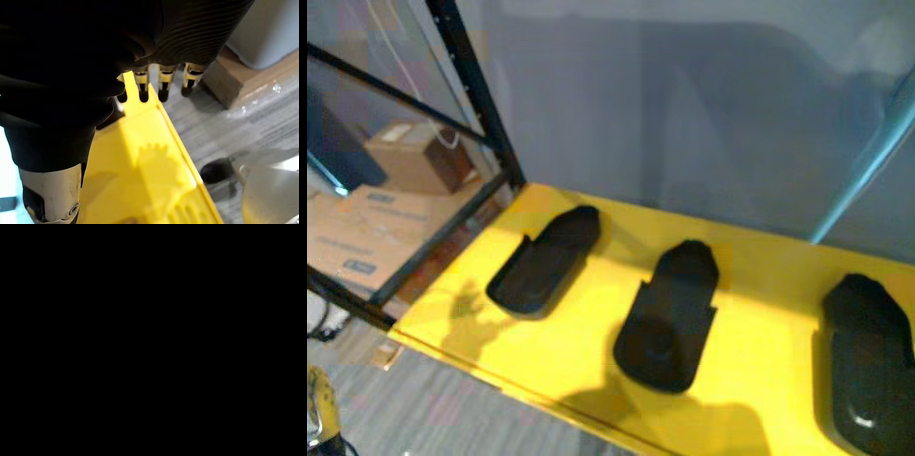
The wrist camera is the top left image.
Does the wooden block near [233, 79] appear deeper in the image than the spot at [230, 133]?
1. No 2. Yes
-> 1. No
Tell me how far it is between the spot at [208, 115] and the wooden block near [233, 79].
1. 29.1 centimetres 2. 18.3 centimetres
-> 2. 18.3 centimetres
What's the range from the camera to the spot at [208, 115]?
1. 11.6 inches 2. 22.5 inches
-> 2. 22.5 inches
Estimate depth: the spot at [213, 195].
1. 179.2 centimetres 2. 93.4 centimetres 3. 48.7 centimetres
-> 3. 48.7 centimetres
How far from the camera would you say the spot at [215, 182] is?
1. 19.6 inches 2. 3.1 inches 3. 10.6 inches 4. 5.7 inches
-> 1. 19.6 inches
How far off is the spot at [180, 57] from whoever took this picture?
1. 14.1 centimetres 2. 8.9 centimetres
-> 2. 8.9 centimetres
